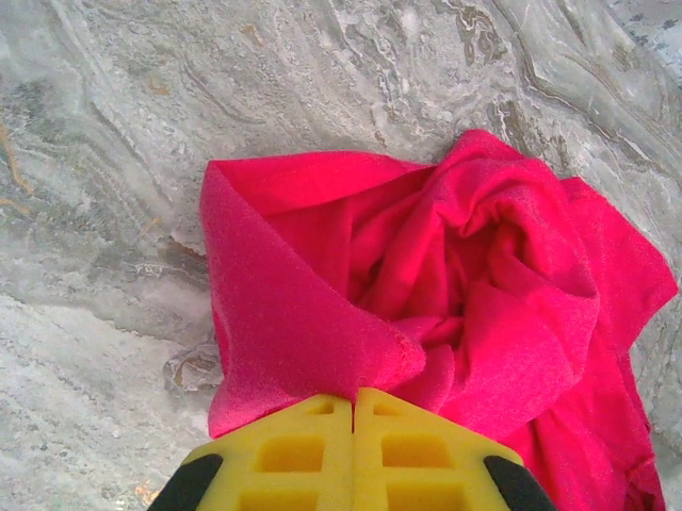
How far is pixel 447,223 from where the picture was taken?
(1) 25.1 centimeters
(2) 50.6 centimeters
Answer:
1
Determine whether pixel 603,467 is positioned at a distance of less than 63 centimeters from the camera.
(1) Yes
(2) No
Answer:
1
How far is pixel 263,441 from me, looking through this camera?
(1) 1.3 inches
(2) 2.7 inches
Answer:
2
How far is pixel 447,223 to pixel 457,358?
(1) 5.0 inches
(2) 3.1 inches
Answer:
2
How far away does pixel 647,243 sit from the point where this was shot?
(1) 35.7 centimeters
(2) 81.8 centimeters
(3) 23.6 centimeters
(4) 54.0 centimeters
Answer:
1
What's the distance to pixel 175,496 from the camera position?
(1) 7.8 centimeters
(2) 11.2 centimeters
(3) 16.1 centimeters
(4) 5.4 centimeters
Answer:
4
